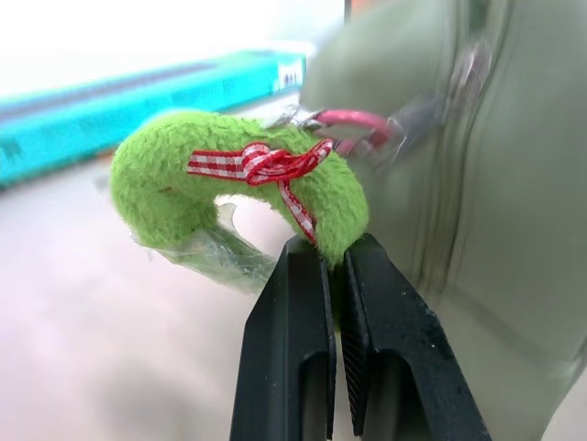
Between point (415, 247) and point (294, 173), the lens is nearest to point (294, 173).
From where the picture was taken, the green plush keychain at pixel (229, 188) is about 8.2 centimetres away.
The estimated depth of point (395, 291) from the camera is 6.8 centimetres.
